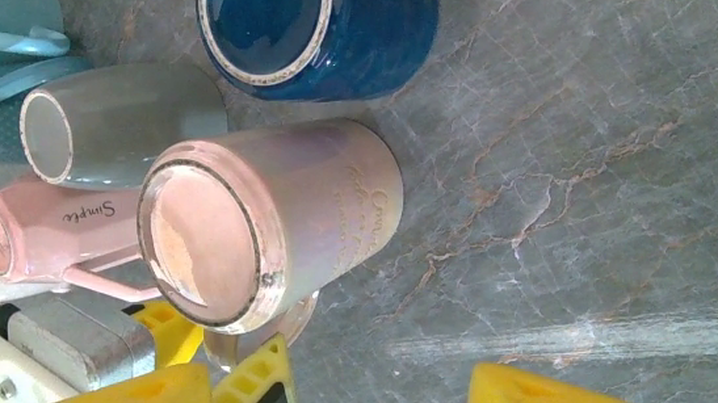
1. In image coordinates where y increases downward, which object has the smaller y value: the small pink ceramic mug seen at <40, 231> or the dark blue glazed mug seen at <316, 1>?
The dark blue glazed mug
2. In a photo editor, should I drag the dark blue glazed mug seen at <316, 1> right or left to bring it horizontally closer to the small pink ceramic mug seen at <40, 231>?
Left
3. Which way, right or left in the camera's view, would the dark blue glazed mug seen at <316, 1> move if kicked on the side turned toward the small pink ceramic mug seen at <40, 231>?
Right
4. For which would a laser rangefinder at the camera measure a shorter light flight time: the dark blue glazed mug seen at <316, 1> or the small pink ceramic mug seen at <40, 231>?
The dark blue glazed mug
